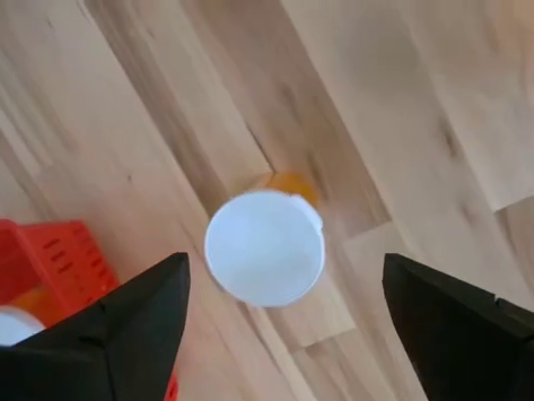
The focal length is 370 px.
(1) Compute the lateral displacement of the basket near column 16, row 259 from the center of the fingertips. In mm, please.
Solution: 166 mm to the left, approximately.
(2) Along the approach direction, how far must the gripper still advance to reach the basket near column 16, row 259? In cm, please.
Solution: About 11.2 cm, forward only.
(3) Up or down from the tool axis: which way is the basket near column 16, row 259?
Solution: The gripper should go down.
